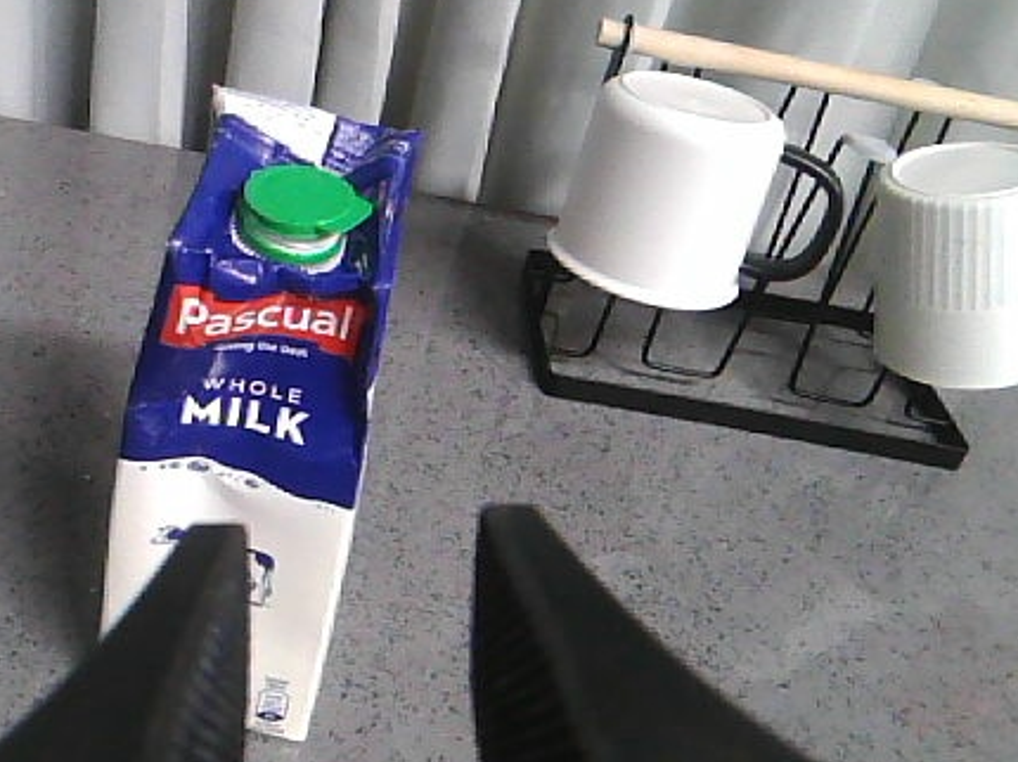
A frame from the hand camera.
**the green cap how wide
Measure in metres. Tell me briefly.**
It measures about 0.030 meters.

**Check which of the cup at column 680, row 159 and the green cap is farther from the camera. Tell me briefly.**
Probably the cup.

